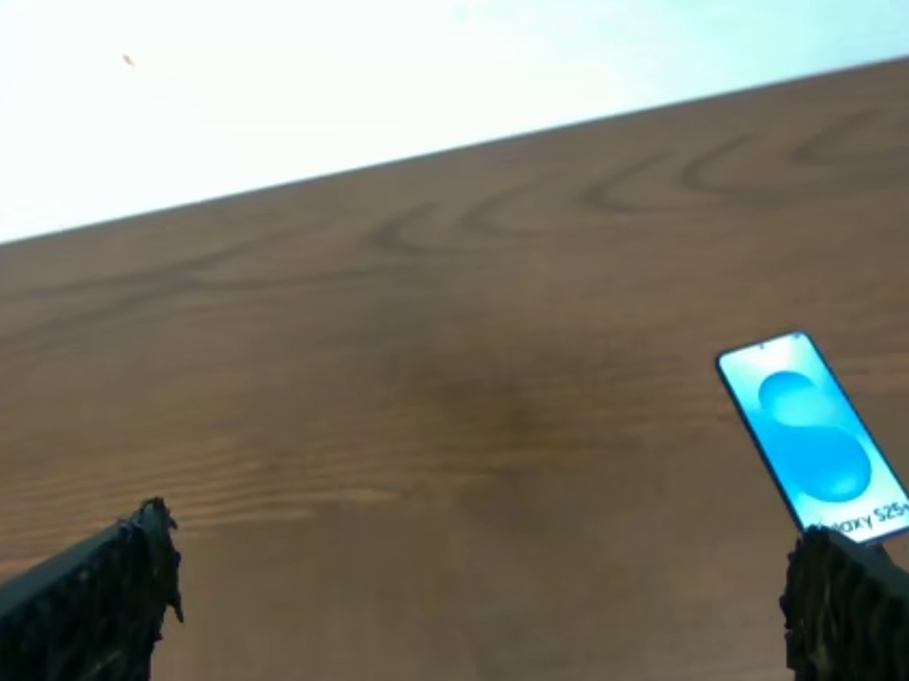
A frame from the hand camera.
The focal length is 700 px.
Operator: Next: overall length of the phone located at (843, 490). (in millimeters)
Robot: 156 mm
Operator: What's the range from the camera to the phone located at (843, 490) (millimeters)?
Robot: 471 mm
